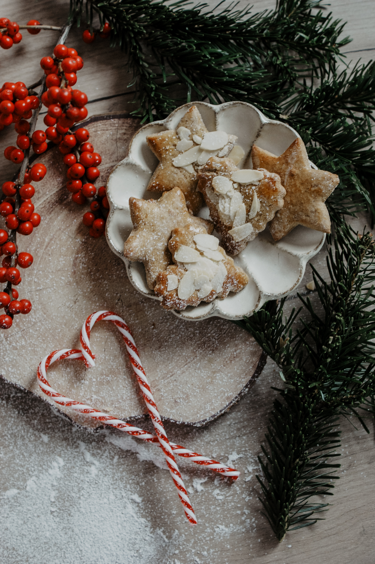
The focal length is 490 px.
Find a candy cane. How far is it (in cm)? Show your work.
Pixel: (145, 395)
Edge pixels: (76, 349), (196, 522)
Span in pixels = √((196 − 76)² + (522 − 349)²) = 211 px
Actual span ≈ 15.8 cm
Depth = focal length × actual span ÷ span in pixels = 490 × 15.8 ÷ 211 = 36.7 cm
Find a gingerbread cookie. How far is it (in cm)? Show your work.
Pixel: (186, 156)
Edge pixels: (166, 190), (203, 123)
Span in pixels = √((203 − 166)² + (190 − 123)²) = 77 px
Actual span ≈ 5.5 cm
Depth = focal length × actual span ÷ span in pixels = 490 × 5.5 ÷ 77 = 35.0 cm
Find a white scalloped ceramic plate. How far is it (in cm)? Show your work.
Pixel: (258, 254)
Edge pixels: (146, 125), (281, 296)
Span in pixels = √((281 − 146)² + (296 − 125)²) = 218 px
Actual span ≈ 15.8 cm
Depth = focal length × actual span ÷ span in pixels = 490 × 15.8 ÷ 218 = 35.5 cm
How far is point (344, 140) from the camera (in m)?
0.367
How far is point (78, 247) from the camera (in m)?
0.385
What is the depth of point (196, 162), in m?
0.353
